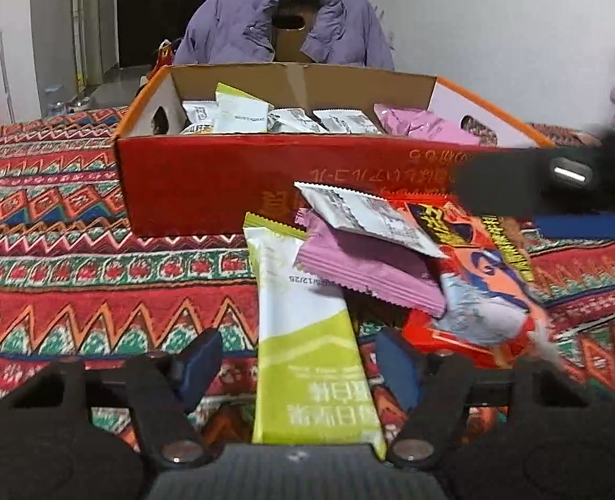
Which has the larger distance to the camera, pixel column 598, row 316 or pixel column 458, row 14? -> pixel column 458, row 14
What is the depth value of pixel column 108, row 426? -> 13.8 cm
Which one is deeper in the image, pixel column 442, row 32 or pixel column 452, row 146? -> pixel column 442, row 32
